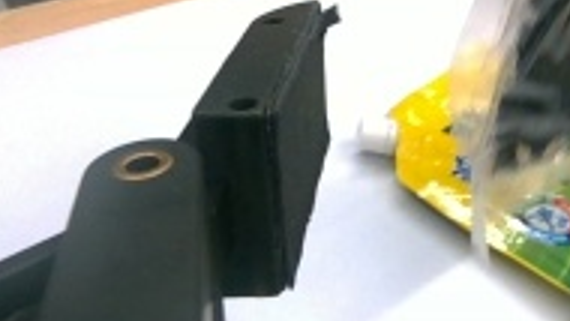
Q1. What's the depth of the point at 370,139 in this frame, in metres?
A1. 0.373m

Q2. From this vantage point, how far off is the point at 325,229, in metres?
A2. 0.348m

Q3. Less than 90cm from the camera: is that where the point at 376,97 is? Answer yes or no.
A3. yes

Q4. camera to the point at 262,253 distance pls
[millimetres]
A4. 87mm

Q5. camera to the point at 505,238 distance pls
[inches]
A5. 12.7in

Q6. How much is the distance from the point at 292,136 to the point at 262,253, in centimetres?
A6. 1.5cm

